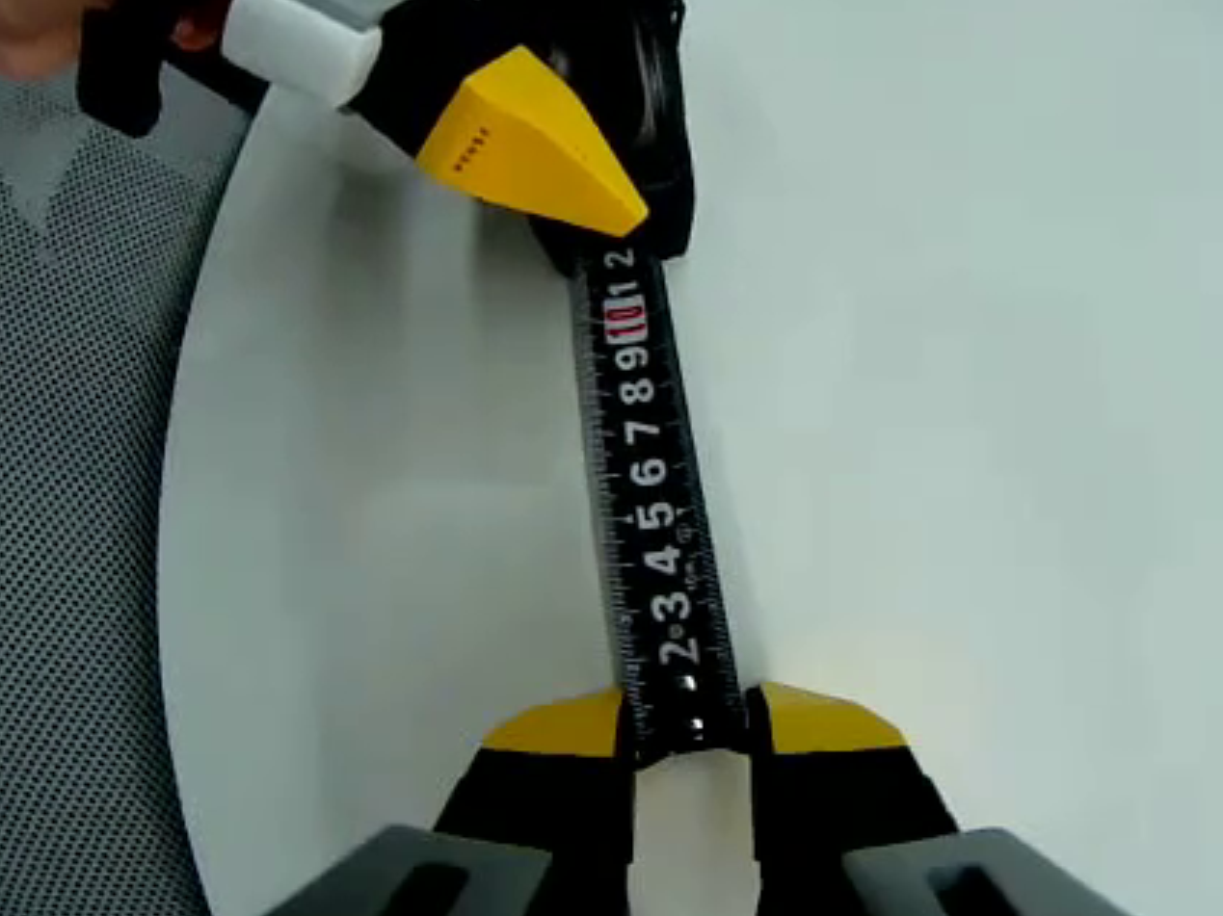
(1) Not the length, the width: how wide is the tape measure at pixel x=669, y=625 (centimetres)? Round it. Answer in JSON.
Solution: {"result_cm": 2}
